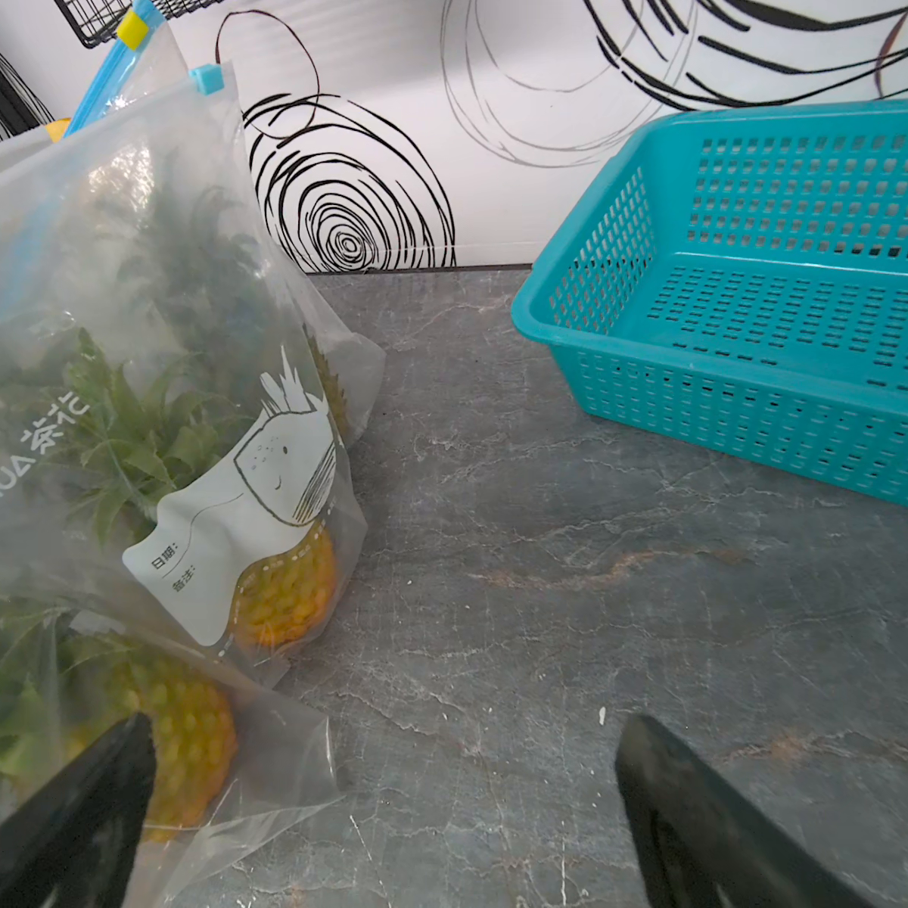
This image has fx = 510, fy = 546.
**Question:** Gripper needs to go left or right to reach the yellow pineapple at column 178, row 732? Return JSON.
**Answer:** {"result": "left"}

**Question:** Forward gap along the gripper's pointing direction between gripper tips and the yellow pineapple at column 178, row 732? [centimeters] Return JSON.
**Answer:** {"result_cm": 12}

